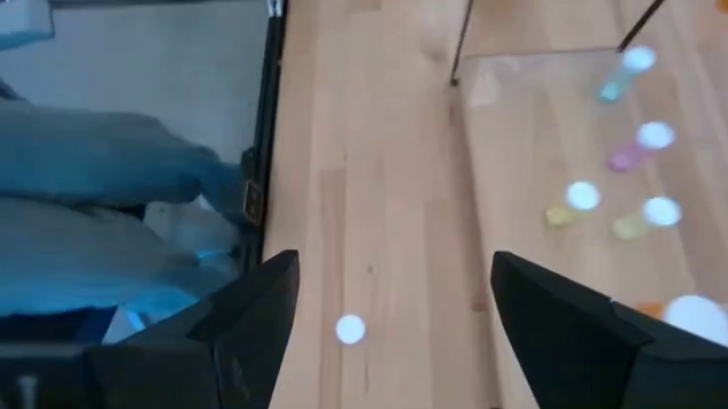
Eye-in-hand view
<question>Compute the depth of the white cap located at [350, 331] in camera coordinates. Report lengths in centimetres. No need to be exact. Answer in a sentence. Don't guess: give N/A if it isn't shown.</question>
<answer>From the viewpoint of this photo, the white cap located at [350, 331] is 39 cm away.</answer>
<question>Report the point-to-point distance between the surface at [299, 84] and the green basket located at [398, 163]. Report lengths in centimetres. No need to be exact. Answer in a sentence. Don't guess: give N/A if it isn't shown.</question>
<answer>N/A</answer>
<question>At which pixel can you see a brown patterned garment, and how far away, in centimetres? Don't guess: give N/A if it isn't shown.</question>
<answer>N/A</answer>
